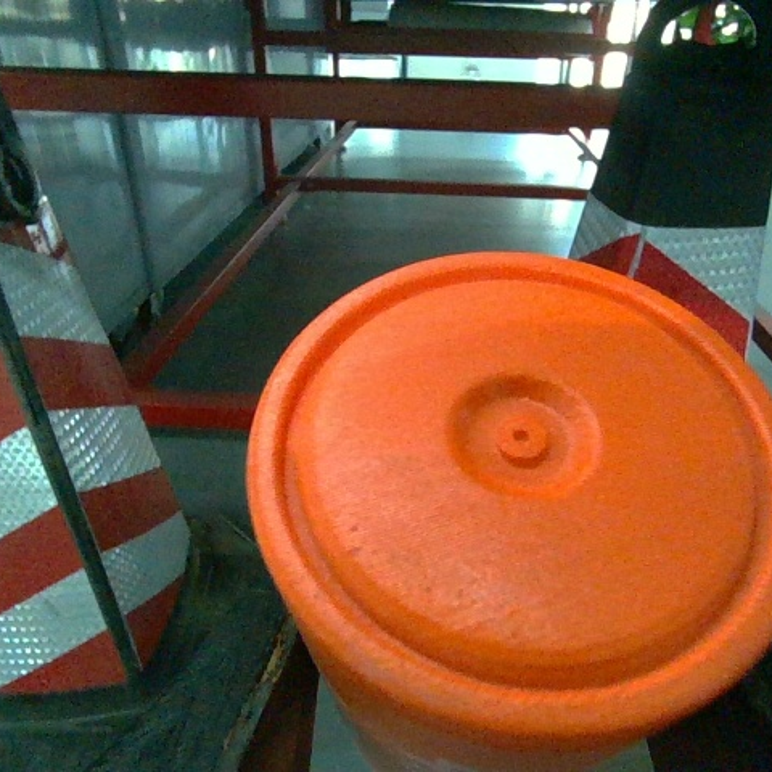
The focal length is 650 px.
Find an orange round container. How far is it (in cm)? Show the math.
Location: (526, 483)
Edge pixels: (406, 269), (651, 731)
Size in the image = √((651 − 406)² + (731 − 269)²) = 523 px
True size ≈ 4.9 cm
Distance from the camera = focal length × true size ÷ size in the image = 650 × 4.9 ÷ 523 = 6.1 cm
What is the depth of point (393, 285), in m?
0.067
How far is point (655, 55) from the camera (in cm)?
44.5
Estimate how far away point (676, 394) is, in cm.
6.4
